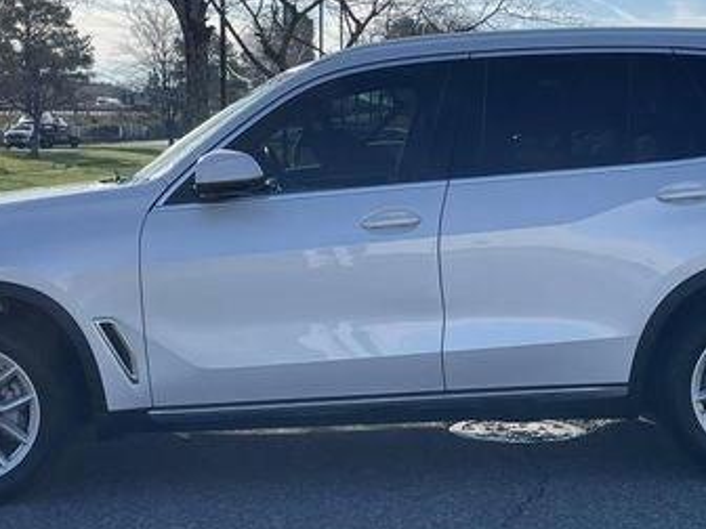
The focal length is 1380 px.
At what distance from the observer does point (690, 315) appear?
235 inches

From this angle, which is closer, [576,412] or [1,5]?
[576,412]

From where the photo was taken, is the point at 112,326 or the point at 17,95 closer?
the point at 112,326

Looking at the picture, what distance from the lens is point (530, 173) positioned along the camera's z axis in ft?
19.5

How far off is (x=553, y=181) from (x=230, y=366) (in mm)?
1589

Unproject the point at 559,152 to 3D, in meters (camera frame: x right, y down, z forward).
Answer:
(0.90, -0.49, 6.02)

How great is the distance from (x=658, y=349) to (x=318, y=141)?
174cm

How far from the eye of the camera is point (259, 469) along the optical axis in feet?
21.5

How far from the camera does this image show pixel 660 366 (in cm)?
599

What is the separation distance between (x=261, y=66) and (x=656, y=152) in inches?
760

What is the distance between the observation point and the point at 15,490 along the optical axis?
5.92 metres

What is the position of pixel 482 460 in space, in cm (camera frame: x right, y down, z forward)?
(62, 94, 659)

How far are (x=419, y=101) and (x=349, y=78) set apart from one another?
12.6 inches

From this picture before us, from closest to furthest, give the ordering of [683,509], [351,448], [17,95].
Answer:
[683,509]
[351,448]
[17,95]

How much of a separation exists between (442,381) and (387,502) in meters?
0.58

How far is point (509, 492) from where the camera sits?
6023 mm

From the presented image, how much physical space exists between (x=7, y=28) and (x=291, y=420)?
63303 mm

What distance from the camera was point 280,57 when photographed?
2277 cm

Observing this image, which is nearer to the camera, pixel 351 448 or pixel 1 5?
pixel 351 448

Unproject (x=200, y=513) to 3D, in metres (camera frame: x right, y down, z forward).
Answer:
(-0.64, 1.05, 5.83)

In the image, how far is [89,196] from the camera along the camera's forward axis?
593 centimetres

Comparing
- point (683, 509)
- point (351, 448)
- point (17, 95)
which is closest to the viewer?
point (683, 509)

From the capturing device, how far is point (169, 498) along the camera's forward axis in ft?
19.9
